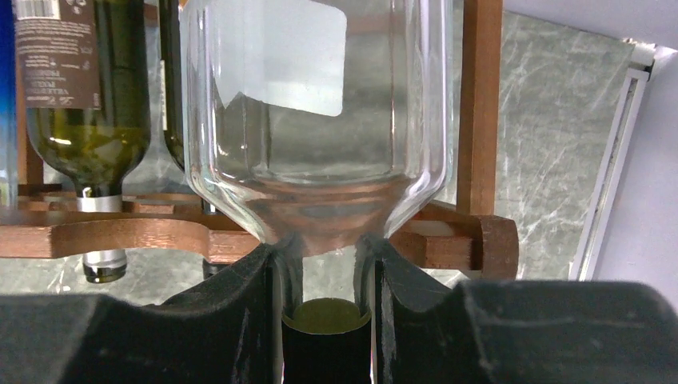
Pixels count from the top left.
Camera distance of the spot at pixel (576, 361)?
About 2.9cm.
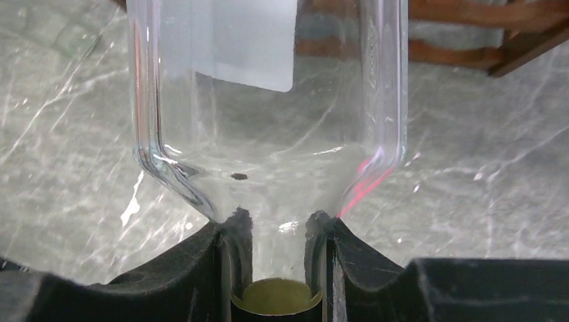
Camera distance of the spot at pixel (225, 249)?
About 10.8cm.
